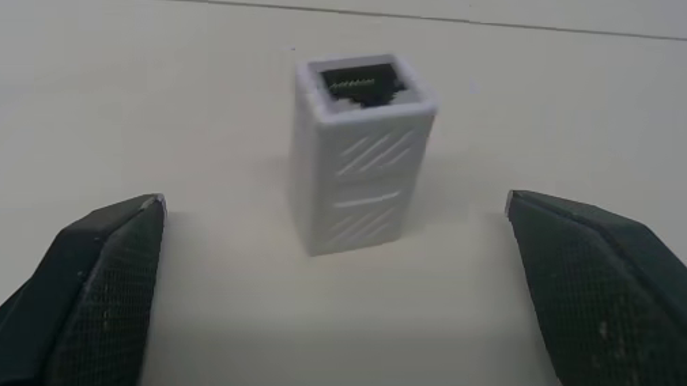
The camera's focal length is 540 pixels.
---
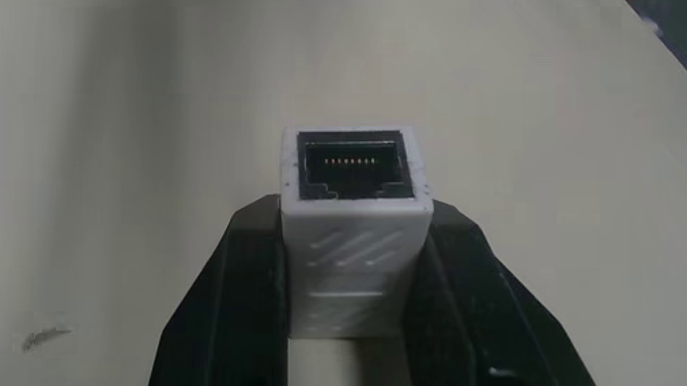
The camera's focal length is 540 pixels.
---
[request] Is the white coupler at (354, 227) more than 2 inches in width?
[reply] No
